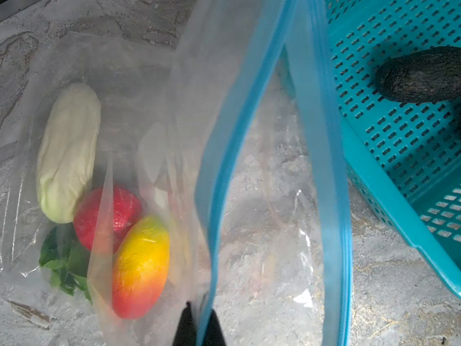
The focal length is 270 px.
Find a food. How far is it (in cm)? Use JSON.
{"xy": [66, 152], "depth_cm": 25.5}
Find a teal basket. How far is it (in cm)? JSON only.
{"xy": [433, 185], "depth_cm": 28.8}
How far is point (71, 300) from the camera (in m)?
0.282
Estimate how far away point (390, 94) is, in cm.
27.0
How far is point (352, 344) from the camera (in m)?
0.274
